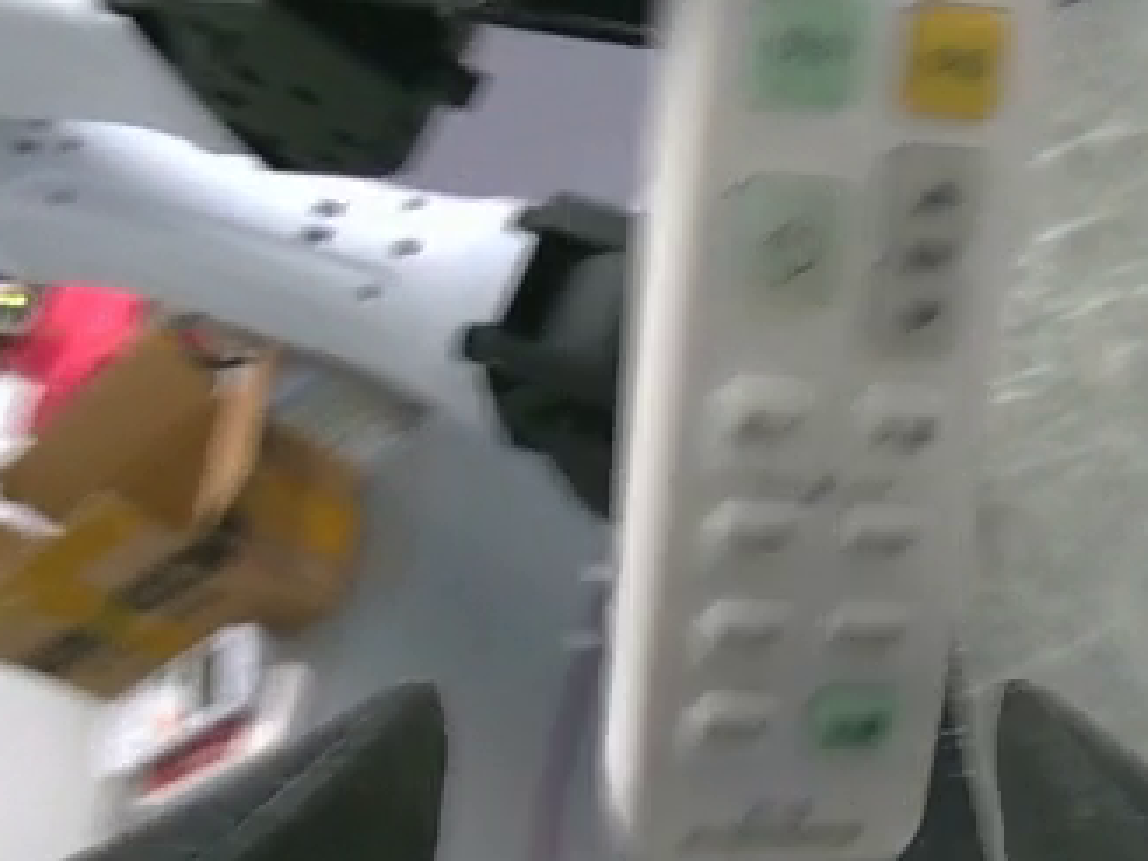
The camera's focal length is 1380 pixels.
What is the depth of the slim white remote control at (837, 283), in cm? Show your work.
True size ≈ 3.7 cm
Endpoints: (639, 249), (997, 311)
Size in pixels = sqrt((997 - 639)^2 + (311 - 249)^2) = 363 px
Distance = focal length * true size / size in pixels = 1380 * 3.7 / 363 = 14.1 cm
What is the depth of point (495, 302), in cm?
41.9
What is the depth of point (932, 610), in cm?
15.3
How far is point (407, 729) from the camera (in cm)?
12.9
